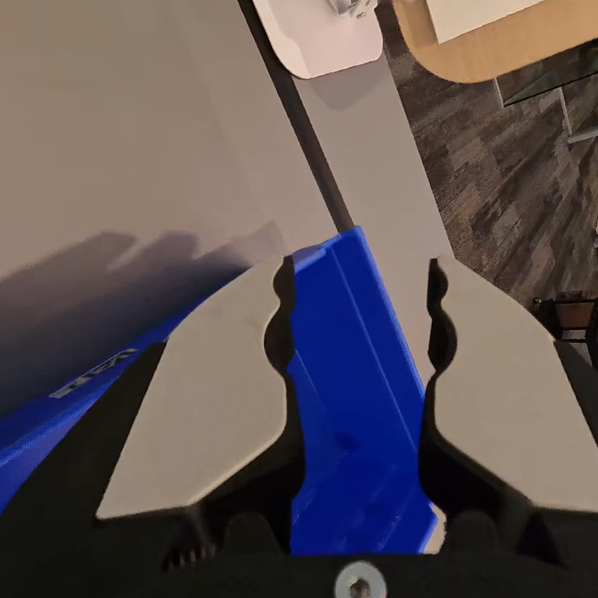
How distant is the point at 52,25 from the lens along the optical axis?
0.868 ft

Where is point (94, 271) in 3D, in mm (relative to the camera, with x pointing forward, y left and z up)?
(272, 112, 17)

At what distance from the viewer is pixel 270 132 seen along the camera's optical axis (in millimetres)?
358

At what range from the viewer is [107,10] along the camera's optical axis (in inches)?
11.14

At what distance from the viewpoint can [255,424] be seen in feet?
0.26

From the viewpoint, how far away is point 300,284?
1.046 feet

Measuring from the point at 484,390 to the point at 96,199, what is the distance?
25.7cm

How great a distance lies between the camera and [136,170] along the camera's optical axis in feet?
0.95

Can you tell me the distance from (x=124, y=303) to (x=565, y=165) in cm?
374.5

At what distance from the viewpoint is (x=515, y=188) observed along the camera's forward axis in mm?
2419

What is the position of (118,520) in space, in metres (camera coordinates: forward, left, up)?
(0.067, 0.024, -0.031)

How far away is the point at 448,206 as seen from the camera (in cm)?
188.8

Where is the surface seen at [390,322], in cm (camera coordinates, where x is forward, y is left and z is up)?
(28.6, -6.4, -1.5)

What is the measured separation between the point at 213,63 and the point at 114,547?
0.34 meters

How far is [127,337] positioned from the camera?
11.11 inches
